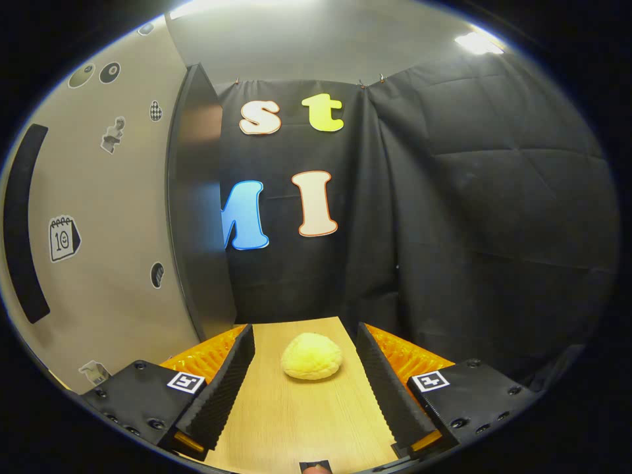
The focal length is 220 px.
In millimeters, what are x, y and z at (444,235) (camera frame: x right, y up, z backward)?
(450, 9, -640)

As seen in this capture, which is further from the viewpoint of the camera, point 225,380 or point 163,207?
point 163,207

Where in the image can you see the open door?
[99, 217]

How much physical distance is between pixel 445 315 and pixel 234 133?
1.17 m

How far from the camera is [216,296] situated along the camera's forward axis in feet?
1.51

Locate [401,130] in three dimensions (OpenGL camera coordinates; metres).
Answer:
(0.368, 0.511, -0.734)

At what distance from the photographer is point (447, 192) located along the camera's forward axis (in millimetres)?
616

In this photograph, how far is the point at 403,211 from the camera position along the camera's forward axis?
2.532ft

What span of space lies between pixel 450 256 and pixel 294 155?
75.0 centimetres

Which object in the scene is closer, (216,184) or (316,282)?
(216,184)

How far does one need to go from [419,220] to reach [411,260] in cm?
17.5

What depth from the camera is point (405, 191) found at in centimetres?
75.9

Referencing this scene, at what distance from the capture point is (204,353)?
0.09 meters

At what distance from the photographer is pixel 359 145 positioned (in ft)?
2.85

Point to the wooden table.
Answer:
(290, 421)

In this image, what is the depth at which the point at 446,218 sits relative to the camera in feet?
2.07

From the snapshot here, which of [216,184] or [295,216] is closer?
[216,184]

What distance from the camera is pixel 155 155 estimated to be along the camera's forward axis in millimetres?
234

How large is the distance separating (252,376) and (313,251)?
22.61 inches
